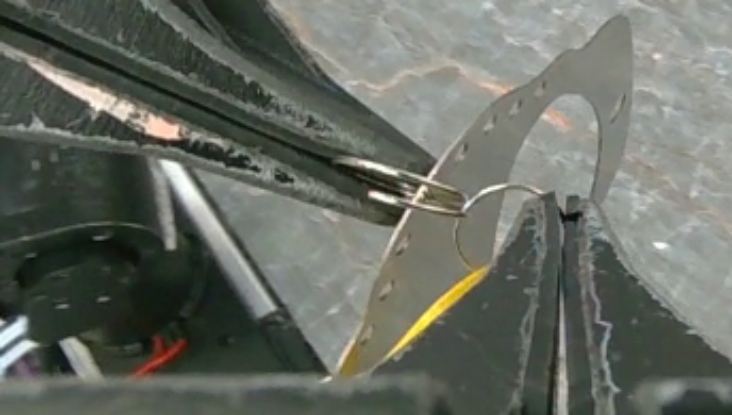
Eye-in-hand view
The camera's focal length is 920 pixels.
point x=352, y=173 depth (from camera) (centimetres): 15.4
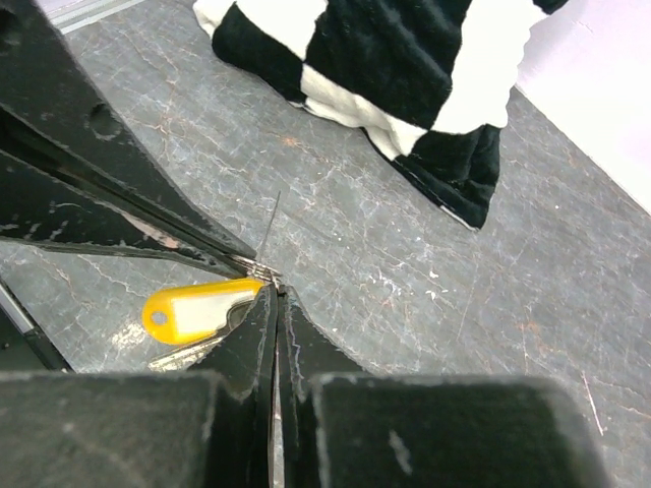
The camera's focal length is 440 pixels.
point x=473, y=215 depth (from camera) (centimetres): 55.5
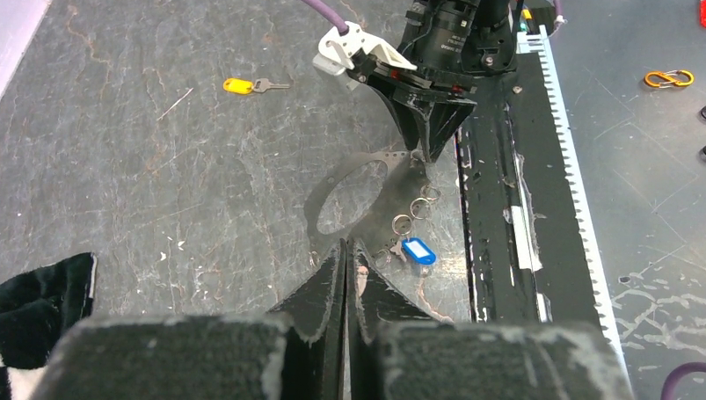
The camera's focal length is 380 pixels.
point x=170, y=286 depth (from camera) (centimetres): 43.2
